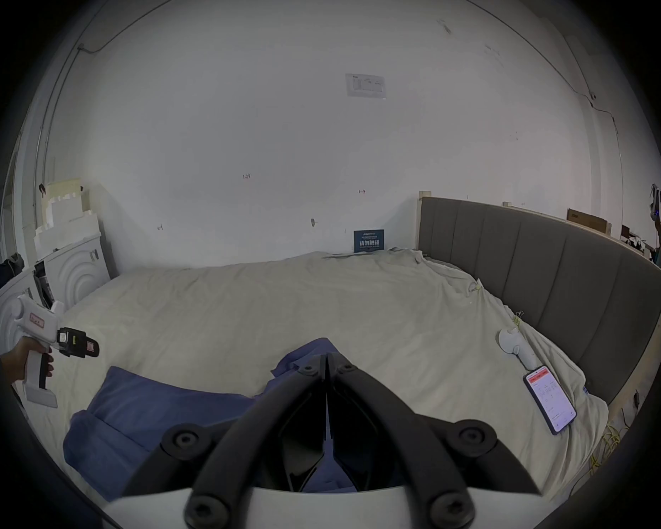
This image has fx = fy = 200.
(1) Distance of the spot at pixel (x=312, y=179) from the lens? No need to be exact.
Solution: 100 centimeters
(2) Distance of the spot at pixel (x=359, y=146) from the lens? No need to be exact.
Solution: 96 centimeters
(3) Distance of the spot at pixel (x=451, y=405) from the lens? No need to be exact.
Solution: 26 centimeters
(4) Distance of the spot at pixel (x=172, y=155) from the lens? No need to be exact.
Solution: 84 centimeters
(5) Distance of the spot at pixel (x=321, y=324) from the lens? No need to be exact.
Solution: 50 centimeters
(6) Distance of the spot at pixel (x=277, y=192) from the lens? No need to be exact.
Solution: 100 centimeters
